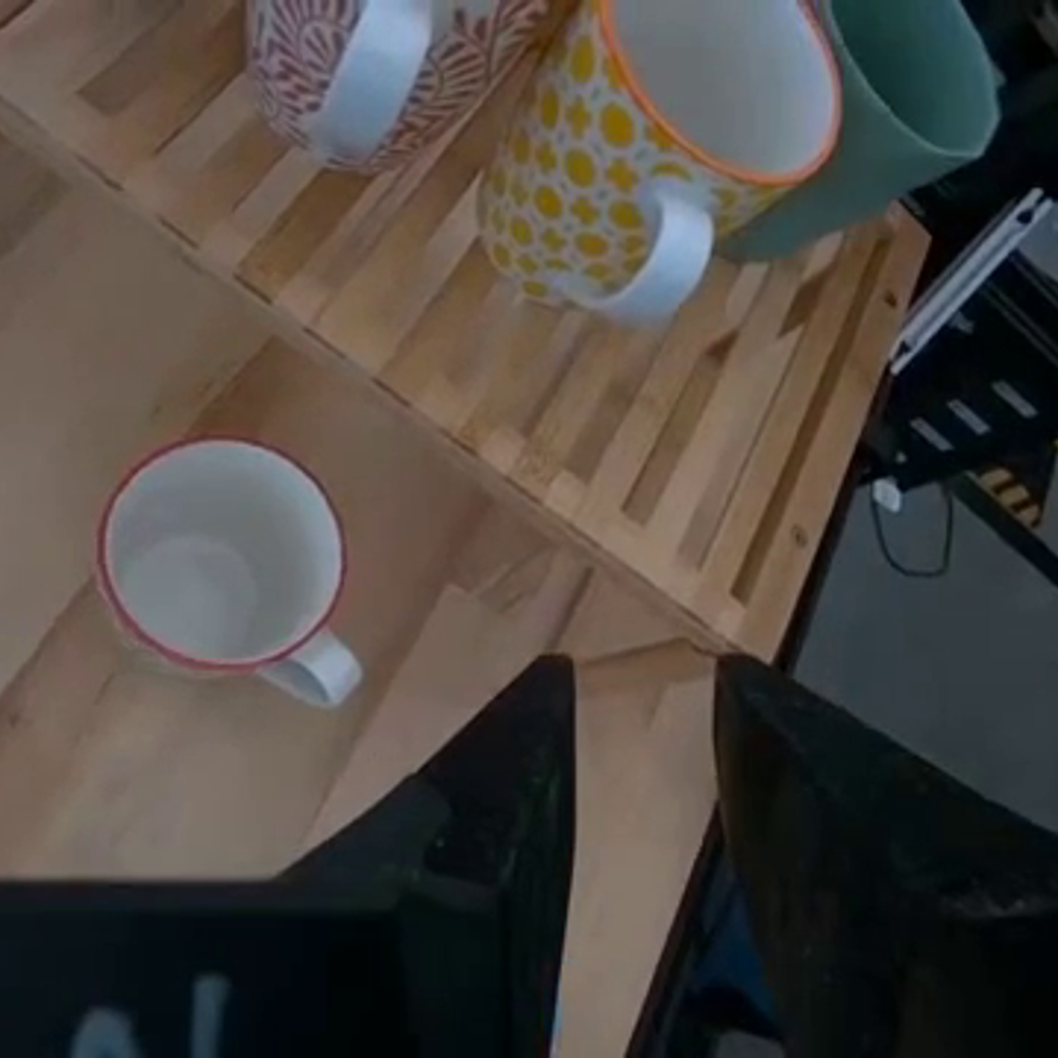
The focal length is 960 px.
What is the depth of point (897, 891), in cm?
6.1
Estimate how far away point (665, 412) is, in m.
0.365
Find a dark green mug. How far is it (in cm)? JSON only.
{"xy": [944, 77], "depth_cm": 36.0}
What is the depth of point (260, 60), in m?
0.292
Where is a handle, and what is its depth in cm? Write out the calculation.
Pixel: (389, 45)
Edges: (341, 62), (411, 93)
Apparent size = sqrt((411 - 341)^2 + (93 - 62)^2) = 77 px
Actual size: about 1.9 cm
Distance from the camera = focal length * actual size / apparent size = 960 * 1.9 / 77 = 23.7 cm
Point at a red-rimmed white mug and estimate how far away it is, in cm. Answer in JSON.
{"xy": [218, 530], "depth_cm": 40.6}
